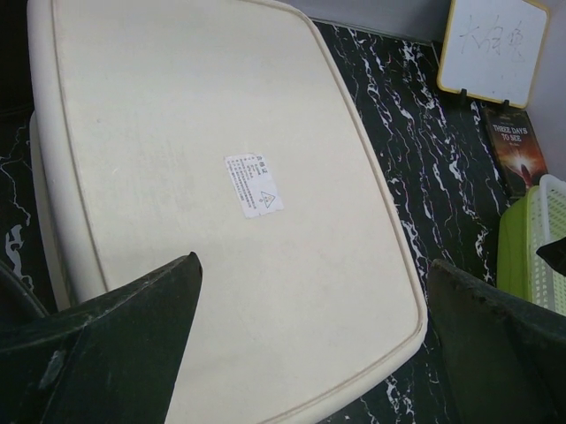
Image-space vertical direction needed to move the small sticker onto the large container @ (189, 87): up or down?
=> up
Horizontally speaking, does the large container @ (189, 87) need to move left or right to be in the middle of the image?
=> right
